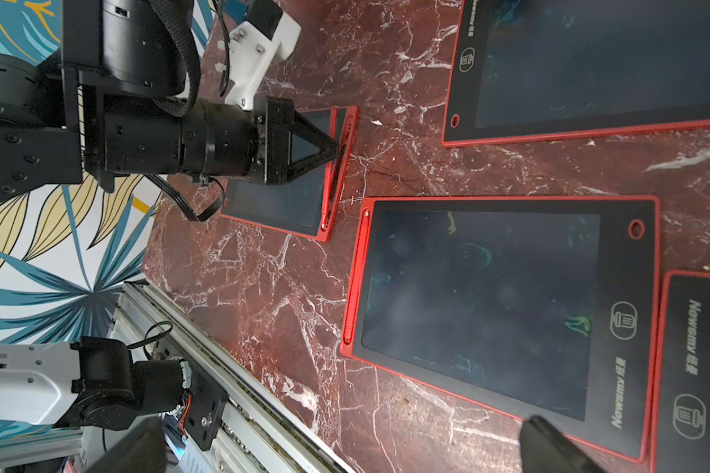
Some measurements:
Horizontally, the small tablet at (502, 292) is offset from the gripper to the right.
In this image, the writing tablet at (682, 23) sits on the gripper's right.
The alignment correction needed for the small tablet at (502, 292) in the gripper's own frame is 11.6 cm right and 6.5 cm down.
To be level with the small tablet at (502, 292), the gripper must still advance 15.2 cm.
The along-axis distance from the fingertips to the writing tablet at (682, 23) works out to 19.2 cm.
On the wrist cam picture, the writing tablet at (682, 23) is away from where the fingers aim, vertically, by 9.7 cm up.
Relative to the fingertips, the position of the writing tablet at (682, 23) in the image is higher.
